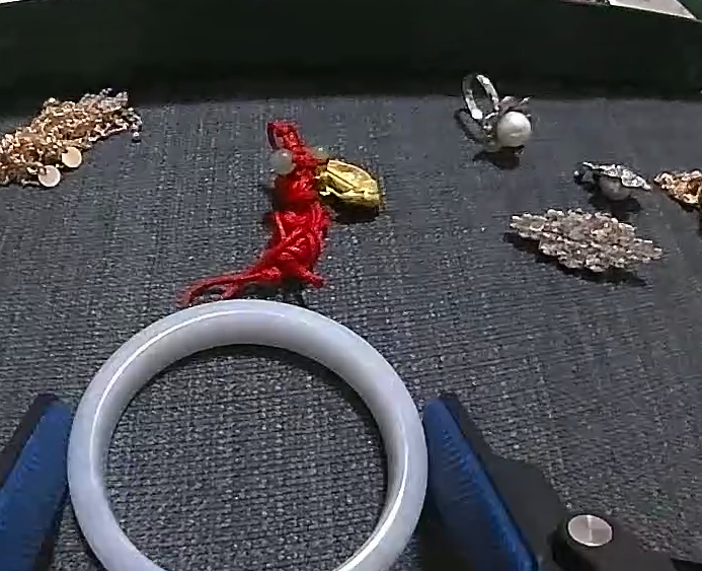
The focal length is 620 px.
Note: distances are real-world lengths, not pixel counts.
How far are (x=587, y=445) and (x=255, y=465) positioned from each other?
7.3cm

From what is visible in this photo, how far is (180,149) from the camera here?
0.172m

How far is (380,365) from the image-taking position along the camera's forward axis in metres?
0.128

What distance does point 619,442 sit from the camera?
13.4cm

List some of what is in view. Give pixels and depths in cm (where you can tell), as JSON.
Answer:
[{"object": "gold charm", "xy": [353, 187], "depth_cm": 16.1}, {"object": "shallow rectangular box", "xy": [301, 54], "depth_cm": 19.1}, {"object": "small silvery brooch", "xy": [610, 179], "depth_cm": 18.1}, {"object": "pearl ring", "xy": [495, 115]}, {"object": "leaf-shaped rhinestone brooch", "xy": [585, 239], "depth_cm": 16.7}]

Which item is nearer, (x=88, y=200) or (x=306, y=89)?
(x=88, y=200)

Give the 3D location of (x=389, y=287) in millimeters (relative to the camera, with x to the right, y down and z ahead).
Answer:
(9, 1, 152)

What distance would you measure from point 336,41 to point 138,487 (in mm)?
145

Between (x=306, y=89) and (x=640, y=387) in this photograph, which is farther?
(x=306, y=89)

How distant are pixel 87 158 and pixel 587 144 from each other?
16.2 centimetres

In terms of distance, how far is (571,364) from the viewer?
0.145 m

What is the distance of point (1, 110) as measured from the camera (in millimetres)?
173

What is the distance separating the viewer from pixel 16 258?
14.0cm

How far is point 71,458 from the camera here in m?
0.106

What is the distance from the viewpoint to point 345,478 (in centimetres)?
12.1

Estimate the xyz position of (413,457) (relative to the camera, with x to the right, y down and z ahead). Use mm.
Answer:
(13, 33, 118)

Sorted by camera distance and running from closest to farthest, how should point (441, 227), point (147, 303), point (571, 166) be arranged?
1. point (147, 303)
2. point (441, 227)
3. point (571, 166)

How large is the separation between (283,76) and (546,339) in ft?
0.388
